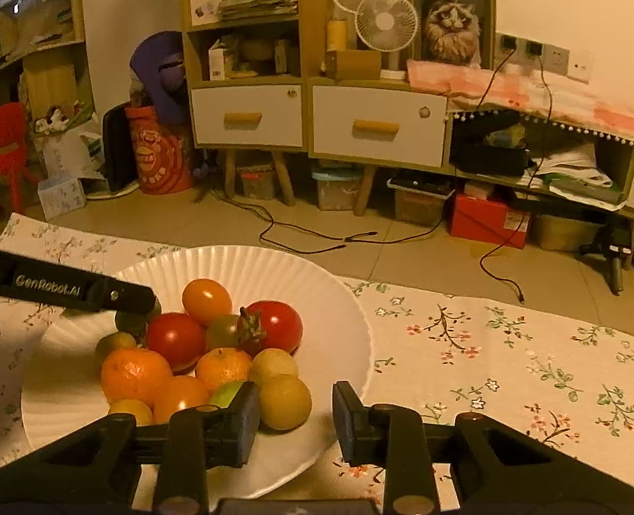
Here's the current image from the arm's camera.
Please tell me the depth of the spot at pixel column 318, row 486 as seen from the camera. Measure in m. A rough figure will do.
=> ~0.18 m
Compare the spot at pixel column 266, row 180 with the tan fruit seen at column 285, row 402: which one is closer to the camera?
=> the tan fruit seen at column 285, row 402
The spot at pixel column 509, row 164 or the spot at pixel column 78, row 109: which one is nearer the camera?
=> the spot at pixel column 509, row 164
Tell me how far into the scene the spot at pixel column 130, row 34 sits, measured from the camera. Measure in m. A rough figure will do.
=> ~1.38 m
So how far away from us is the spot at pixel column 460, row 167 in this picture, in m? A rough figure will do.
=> ~1.00 m
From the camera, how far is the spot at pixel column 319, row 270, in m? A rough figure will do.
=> ~0.27 m
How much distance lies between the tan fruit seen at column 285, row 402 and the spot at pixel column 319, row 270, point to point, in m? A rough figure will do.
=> ~0.11 m
